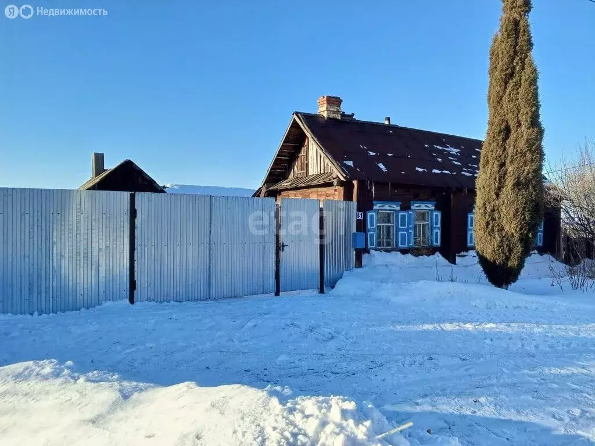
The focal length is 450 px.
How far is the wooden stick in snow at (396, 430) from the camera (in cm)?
325.2
